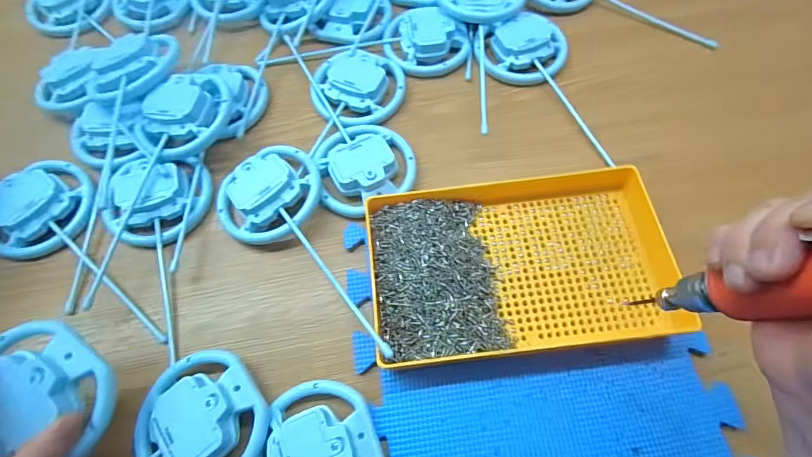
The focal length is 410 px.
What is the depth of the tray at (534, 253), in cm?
35.7
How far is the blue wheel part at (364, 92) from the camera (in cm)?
45.1
